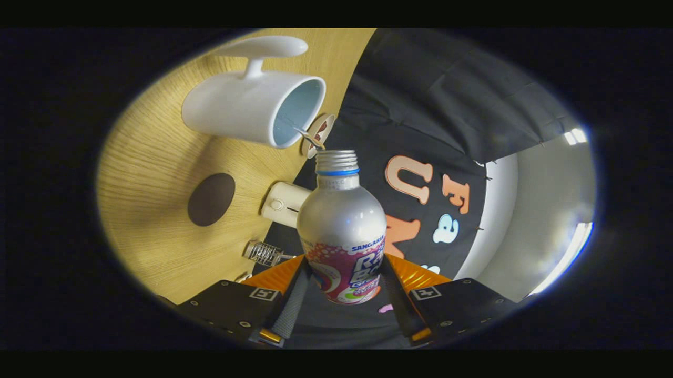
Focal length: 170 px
Input: From the viewpoint of this shot, is the white cup under 3 cm away? Reply YES or NO.
Output: NO.
Input: Give a pixel on a silver bottle, and its distance along the optical axis in centimetres.
Output: (342, 220), 10 cm
